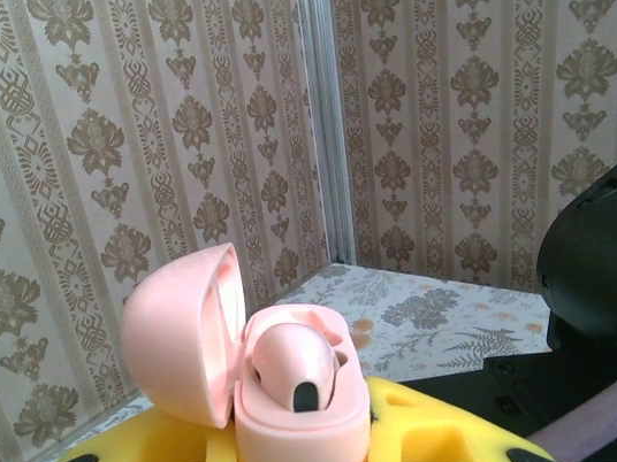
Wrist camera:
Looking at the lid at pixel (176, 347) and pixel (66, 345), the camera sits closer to the lid at pixel (176, 347).
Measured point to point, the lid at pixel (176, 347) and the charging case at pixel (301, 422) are 19 mm apart.
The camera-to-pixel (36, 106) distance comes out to 443 mm.
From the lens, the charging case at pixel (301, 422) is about 58 mm away.
